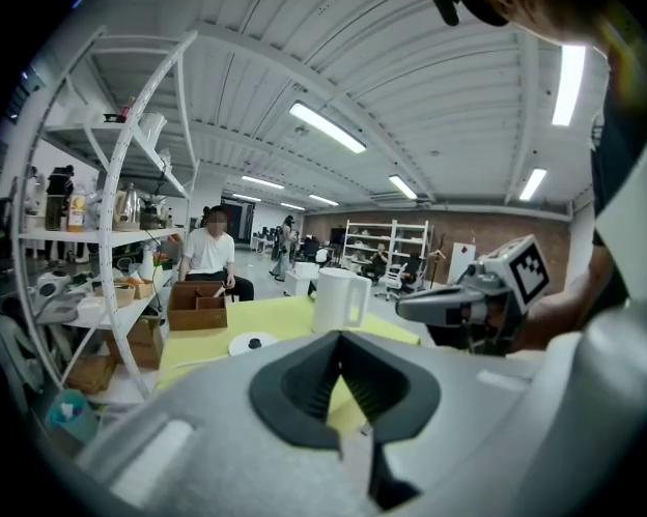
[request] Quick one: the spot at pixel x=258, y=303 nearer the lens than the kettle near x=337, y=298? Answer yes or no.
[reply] no
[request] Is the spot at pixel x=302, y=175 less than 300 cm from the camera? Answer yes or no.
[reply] no
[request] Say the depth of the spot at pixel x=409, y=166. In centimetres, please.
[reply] About 242.7 cm.
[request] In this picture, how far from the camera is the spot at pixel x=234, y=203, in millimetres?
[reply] It's 5133 mm away.
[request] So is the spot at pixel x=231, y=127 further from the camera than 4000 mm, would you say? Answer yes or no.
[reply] no
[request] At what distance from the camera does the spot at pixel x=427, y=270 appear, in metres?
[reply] I'd say 3.908 m.
